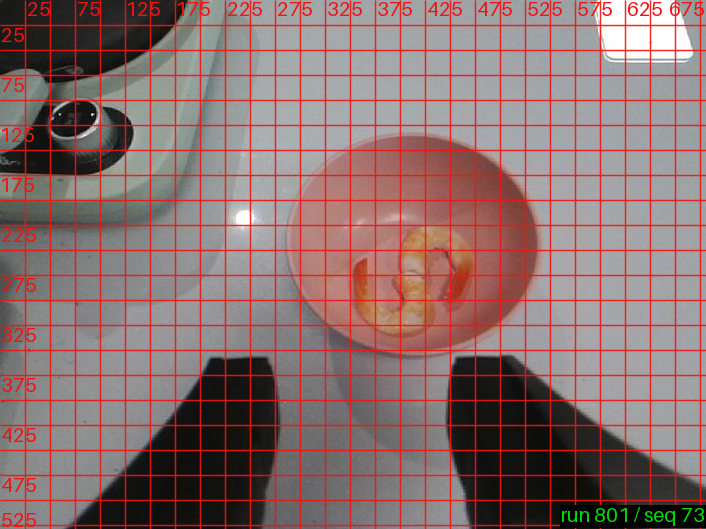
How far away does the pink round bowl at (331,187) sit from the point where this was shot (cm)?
Approximately 30.6 centimeters
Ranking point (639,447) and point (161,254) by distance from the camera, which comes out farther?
Point (161,254)
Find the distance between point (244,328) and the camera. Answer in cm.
Approximately 32.8 centimeters
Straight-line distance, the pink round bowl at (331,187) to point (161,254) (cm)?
Approximately 13.1 centimeters
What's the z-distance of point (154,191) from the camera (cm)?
Approximately 32.5 centimeters
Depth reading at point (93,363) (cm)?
Approximately 32.4 centimeters
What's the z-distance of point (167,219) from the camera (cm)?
Approximately 37.0 centimeters
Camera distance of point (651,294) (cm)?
Approximately 32.1 centimeters
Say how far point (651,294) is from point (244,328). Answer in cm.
Approximately 24.3 centimeters
